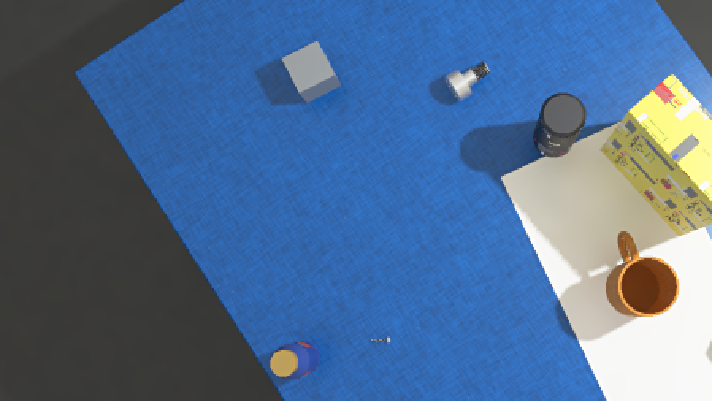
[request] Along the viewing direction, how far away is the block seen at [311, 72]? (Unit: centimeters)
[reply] about 108.7cm
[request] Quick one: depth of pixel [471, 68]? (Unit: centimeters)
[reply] about 108.8cm
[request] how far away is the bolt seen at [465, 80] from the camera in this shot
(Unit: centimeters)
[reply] about 107.0cm
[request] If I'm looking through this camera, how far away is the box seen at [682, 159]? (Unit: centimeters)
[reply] about 84.8cm
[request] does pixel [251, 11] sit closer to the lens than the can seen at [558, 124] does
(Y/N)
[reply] N
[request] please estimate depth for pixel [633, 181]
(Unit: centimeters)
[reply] about 104.0cm
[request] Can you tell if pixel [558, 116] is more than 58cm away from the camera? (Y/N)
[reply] Y
